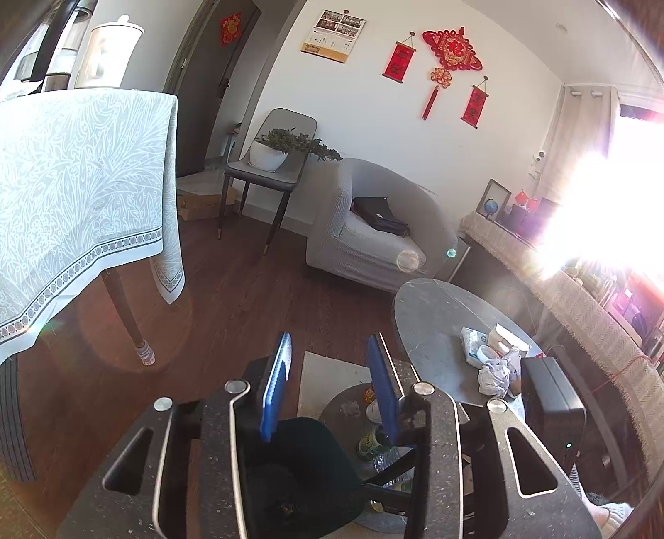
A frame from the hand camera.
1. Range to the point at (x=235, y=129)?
About 2654 millimetres
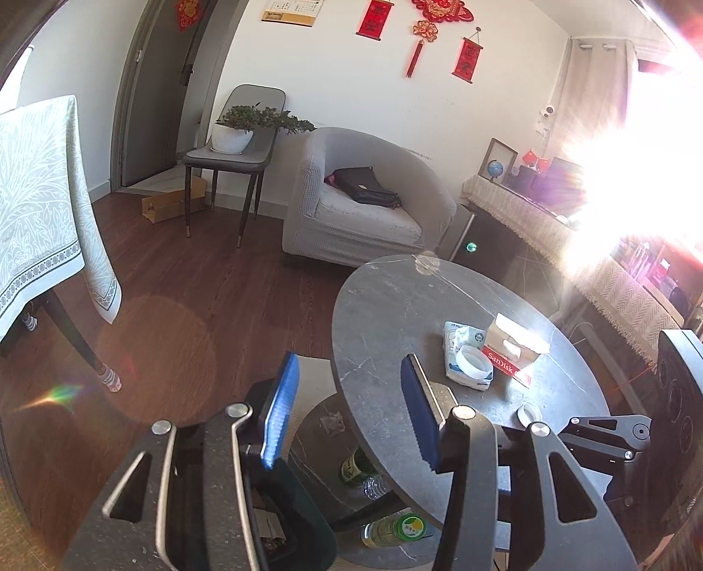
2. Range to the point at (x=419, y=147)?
About 1468 millimetres
